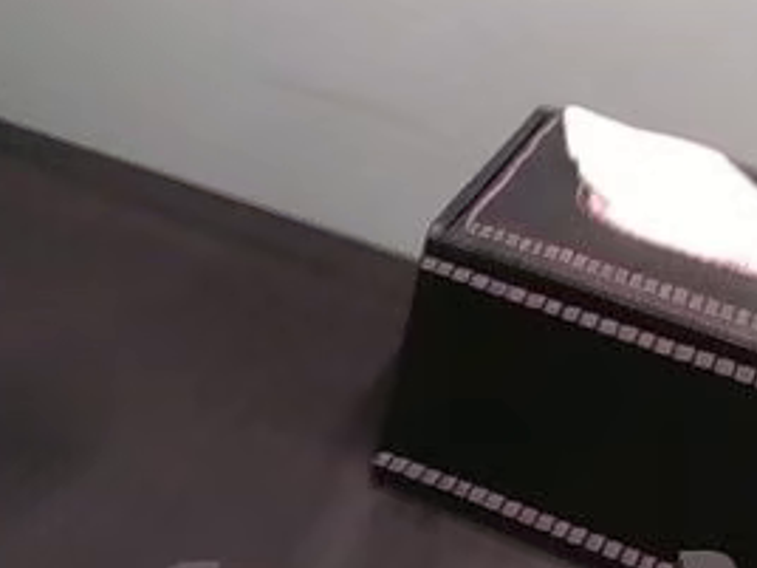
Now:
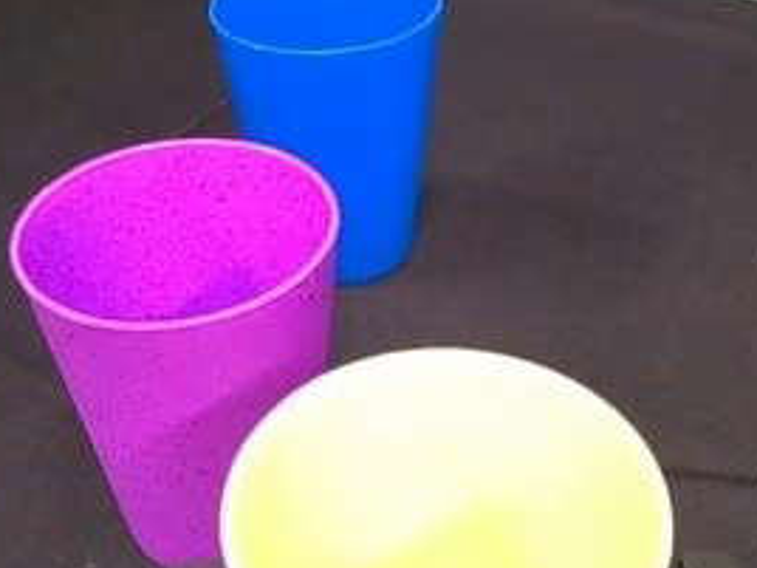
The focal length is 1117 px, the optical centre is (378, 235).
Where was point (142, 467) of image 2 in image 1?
out of view
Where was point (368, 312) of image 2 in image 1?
out of view
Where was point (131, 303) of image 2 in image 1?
out of view
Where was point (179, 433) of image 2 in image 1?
out of view
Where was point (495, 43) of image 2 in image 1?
out of view
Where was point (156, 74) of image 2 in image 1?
out of view
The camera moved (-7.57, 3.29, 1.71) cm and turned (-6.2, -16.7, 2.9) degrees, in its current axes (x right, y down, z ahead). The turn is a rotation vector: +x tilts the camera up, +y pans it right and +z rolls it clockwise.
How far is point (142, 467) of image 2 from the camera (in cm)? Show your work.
In image 1: out of view, so can't triangulate
Depth: about 22.1 cm
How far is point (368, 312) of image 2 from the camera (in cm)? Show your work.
In image 1: out of view, so can't triangulate
Depth: about 32.2 cm
